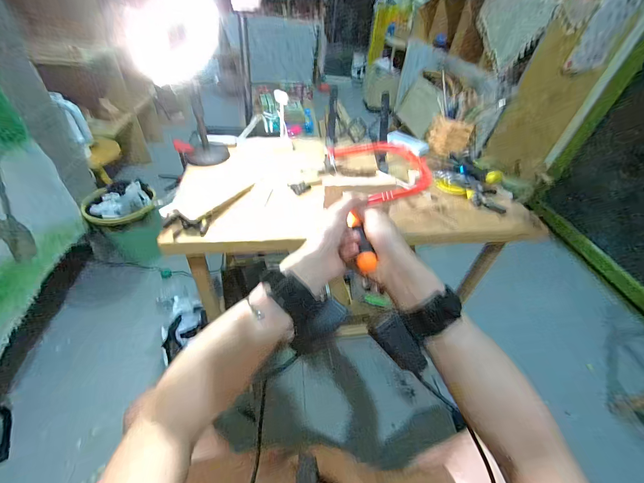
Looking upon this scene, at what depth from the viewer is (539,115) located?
1380 mm

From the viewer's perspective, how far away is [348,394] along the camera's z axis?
91.2cm

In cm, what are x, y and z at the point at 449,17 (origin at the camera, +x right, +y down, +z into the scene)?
(81.4, -142.8, 180.2)

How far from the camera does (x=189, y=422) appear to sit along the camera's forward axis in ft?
0.838

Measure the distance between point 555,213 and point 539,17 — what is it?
942 millimetres

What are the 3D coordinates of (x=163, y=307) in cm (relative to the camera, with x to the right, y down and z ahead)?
(-59.5, 24.7, 106.0)

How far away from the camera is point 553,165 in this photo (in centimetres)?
145.9

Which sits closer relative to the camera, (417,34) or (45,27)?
(45,27)

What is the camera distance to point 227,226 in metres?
0.537

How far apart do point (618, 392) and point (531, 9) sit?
150.5 centimetres

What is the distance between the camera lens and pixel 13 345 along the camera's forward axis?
2.522 ft

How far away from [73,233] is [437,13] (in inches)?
99.90

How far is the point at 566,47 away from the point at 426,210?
121.3 cm

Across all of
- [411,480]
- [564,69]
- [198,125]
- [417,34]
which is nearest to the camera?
[411,480]

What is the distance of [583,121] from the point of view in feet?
4.443

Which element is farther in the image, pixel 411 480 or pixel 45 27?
pixel 45 27

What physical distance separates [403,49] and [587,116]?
5.077ft

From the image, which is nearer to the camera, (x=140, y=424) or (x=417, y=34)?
(x=140, y=424)

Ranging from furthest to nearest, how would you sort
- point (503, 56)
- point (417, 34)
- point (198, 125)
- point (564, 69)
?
point (417, 34) > point (503, 56) > point (564, 69) > point (198, 125)

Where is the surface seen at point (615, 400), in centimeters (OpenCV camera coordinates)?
(102.9, 55.8, 98.8)

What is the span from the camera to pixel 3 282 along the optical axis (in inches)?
29.08

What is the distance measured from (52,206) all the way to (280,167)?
795 mm

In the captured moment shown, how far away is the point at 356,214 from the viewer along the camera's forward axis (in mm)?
360
